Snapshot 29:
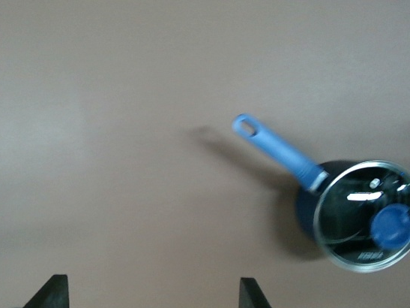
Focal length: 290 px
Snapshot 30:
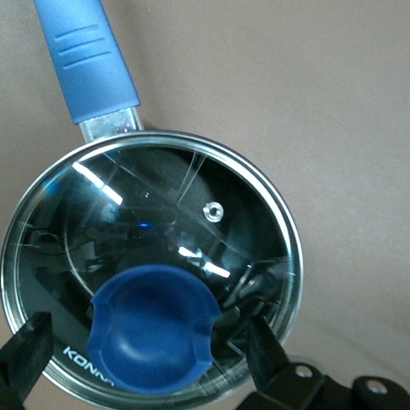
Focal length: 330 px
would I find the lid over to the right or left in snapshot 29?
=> Right
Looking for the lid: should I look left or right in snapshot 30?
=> Left
